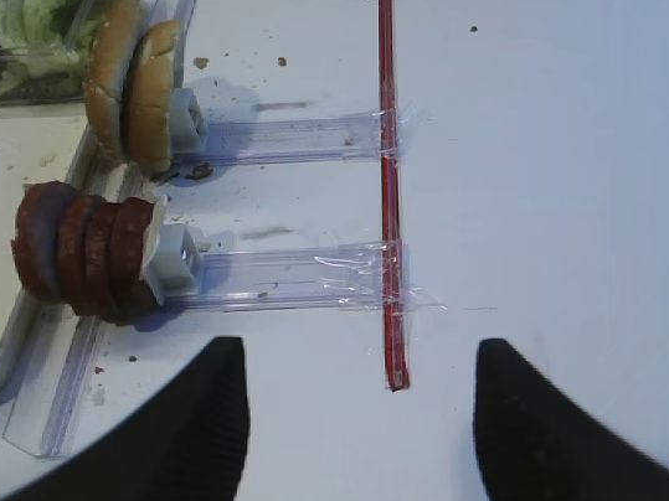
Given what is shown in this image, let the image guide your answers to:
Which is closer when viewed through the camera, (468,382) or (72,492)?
(72,492)

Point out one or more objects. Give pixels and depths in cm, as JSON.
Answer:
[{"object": "thin red strip", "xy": [387, 160], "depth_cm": 38.8}]

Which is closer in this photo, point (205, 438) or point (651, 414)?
point (205, 438)

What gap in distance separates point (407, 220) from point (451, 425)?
123 millimetres

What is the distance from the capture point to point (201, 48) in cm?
47.4

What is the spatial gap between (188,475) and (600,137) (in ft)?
1.195

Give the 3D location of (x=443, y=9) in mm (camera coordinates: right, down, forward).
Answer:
(87, -193, 472)

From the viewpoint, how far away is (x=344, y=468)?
0.286 metres

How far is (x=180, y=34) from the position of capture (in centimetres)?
34.7

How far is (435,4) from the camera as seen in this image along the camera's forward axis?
47.6cm

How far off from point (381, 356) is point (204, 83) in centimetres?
25.5

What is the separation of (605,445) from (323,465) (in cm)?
22.4

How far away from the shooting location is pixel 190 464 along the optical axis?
89 millimetres

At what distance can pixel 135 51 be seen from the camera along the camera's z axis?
1.097ft

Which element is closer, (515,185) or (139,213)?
(139,213)

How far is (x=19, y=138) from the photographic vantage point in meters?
0.433

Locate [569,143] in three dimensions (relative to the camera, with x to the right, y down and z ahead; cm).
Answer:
(15.0, -6.9, 37.9)

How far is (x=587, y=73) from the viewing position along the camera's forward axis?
1.356 feet
